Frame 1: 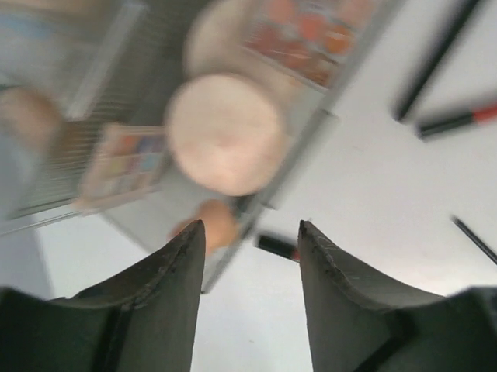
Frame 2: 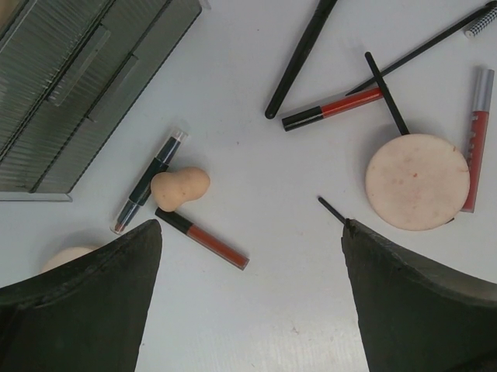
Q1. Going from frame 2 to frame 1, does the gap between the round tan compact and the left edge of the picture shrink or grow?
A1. shrink

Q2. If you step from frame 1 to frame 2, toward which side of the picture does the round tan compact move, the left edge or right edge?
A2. right edge

